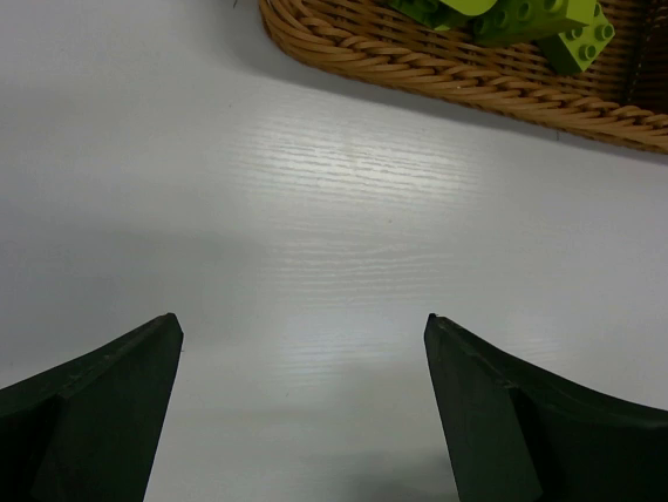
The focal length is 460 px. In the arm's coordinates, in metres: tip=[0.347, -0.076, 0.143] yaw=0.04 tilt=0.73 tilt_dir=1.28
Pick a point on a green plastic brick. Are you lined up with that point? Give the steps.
Green plastic brick: pixel (526, 12)
Where the gripper would land if lowered vertically: (247, 259)
Gap right in the picture ≈ 0.139 m
Gap up in the picture ≈ 0.132 m
Picture right, in the arm's axes = (cos(yaw), sin(yaw)) = (cos(0.04), sin(0.04)) = (0.999, 0.040)
Picture up, in the arm's axes = (-sin(yaw), cos(yaw)) = (-0.040, 0.999)
Move = gap right × picture right + gap up × picture up = 0.139 × (0.999, 0.040) + 0.132 × (-0.040, 0.999) = (0.134, 0.137) m
Goal = tip + move = (0.347, -0.076) + (0.134, 0.137) = (0.481, 0.061) m
Distance to move = √(0.134² + 0.137²) = 0.192 m
Lined up (within 0.02 m)? 0.192 ≥ 0.02, so no
